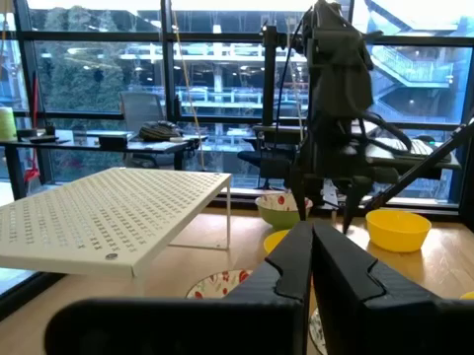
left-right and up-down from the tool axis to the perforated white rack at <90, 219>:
left: 20.9 centimeters, down: 9.6 centimeters
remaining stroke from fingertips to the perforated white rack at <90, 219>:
20.1 centimeters
